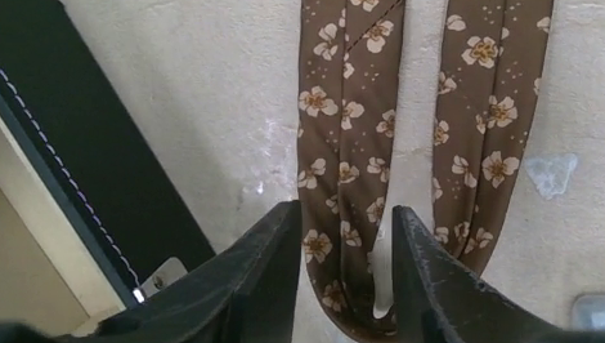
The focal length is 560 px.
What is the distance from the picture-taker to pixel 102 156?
19.5cm

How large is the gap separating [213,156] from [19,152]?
0.207 feet

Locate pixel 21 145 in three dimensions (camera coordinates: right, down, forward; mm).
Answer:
(-82, -8, 174)

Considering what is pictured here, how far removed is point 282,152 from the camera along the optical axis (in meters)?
0.206

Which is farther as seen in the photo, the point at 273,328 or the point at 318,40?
the point at 318,40

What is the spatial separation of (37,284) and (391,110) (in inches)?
6.07

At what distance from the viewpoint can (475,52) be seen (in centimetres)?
17.3

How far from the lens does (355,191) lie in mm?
191

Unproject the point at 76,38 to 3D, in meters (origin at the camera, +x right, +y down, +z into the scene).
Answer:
(-0.081, -0.049, 0.210)

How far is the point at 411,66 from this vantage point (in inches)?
7.24

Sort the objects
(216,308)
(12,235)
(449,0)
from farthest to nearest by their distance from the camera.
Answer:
1. (12,235)
2. (449,0)
3. (216,308)

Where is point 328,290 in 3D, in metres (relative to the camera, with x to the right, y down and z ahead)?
(0.010, 0.042, 0.202)

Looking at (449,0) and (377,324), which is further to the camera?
(377,324)

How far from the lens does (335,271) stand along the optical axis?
0.201 metres

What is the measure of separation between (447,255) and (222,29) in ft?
0.416

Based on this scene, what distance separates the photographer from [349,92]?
0.182 m

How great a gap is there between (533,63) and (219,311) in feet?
0.439

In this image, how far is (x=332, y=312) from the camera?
204 mm

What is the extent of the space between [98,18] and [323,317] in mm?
140

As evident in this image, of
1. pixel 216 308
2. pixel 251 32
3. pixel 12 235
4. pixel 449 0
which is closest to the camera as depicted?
pixel 216 308

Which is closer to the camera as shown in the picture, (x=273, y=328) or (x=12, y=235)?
(x=273, y=328)

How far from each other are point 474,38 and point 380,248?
0.082 m

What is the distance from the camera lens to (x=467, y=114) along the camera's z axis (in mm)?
179
